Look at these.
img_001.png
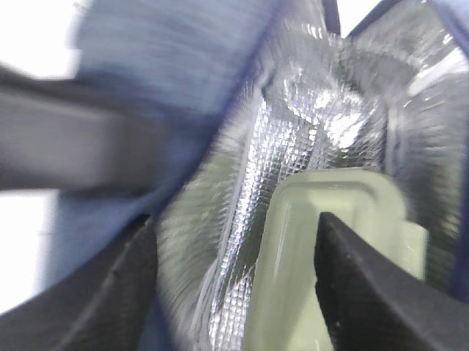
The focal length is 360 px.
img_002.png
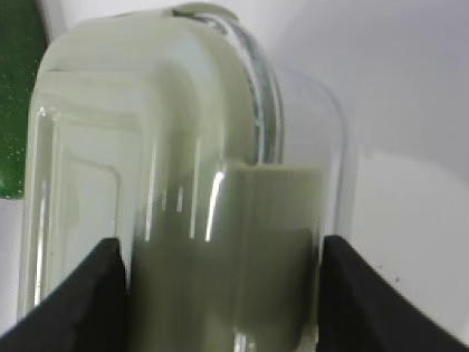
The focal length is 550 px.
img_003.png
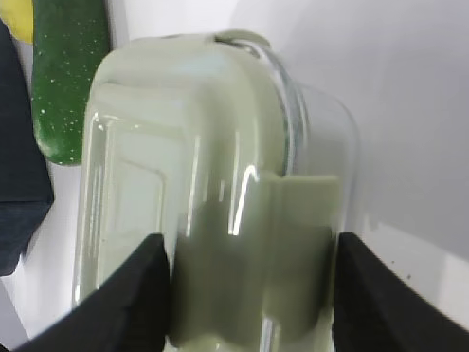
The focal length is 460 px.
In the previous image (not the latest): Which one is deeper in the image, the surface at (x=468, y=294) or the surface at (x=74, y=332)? the surface at (x=468, y=294)
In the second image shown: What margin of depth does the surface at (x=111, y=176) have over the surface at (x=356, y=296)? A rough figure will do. approximately 25 mm
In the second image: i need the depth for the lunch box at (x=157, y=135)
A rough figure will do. approximately 101 mm
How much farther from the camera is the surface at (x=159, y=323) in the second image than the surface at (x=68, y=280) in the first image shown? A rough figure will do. 23 mm
